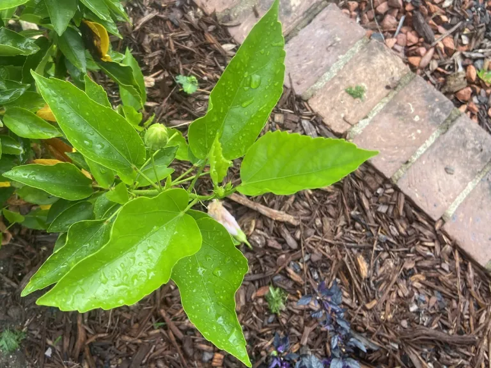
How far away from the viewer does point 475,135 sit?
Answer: Point 475,135 sits about 49.1 in away.
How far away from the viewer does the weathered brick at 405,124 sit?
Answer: The weathered brick at 405,124 sits about 48.2 in away.
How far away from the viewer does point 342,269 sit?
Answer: Point 342,269 sits about 46.9 in away.
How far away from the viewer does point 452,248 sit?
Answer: Point 452,248 sits about 47.7 in away.
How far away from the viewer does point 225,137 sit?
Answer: Point 225,137 sits about 27.2 in away.
